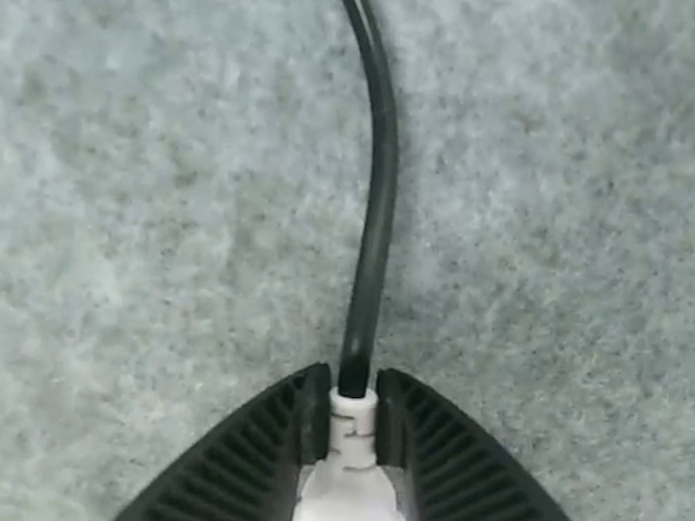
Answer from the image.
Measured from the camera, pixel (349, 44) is 4.6 inches away.
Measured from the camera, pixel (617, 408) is 5.5 inches away.
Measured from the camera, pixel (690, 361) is 5.5 inches away.
